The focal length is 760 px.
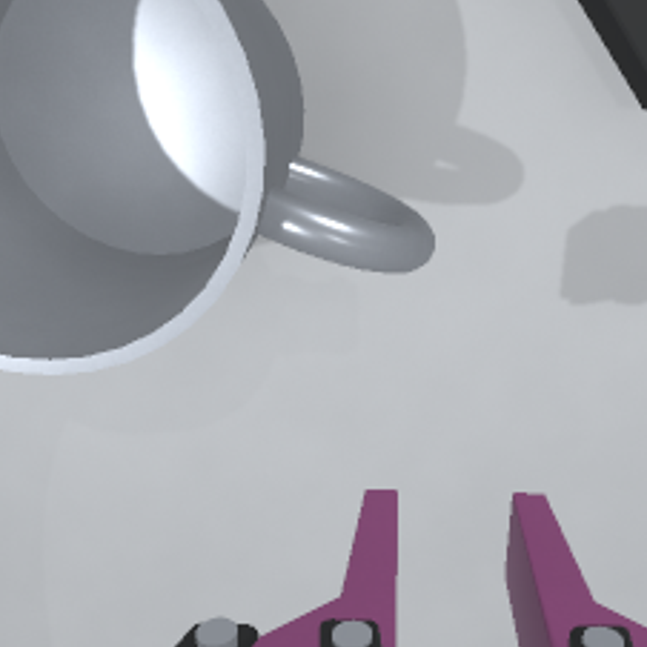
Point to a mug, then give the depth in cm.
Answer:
(30,113), 21.3 cm

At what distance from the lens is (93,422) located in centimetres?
24.7

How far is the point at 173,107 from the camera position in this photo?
210mm

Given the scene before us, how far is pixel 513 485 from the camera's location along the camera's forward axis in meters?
0.246

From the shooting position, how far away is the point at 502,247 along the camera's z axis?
0.221m

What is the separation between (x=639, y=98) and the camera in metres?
0.202

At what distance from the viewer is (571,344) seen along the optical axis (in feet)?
0.751
